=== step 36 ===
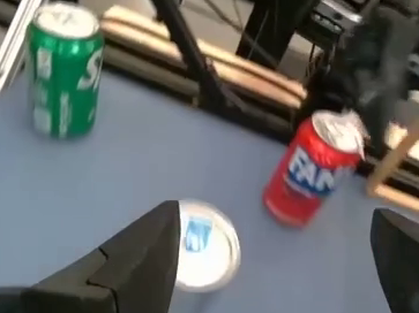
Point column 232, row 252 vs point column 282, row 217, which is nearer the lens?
Point column 232, row 252
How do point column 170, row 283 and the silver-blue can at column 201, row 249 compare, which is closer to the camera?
Point column 170, row 283
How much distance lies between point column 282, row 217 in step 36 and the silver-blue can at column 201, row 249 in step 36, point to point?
About 21.7 centimetres
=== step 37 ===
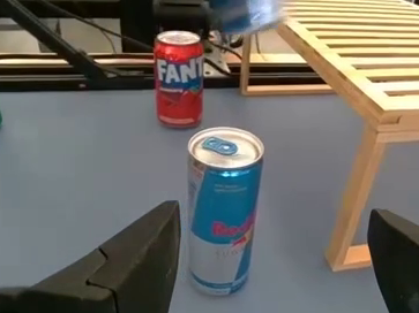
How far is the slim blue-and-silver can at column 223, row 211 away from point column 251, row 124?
About 31.8 centimetres
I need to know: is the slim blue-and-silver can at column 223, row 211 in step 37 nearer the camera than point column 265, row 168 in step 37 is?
Yes
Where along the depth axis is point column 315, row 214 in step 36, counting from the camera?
About 43.6 centimetres
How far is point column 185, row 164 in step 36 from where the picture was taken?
About 43.2 centimetres
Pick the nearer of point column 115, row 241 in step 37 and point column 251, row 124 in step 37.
Point column 115, row 241 in step 37
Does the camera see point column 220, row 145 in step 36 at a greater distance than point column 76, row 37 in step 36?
Yes
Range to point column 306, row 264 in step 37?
About 34.0 centimetres
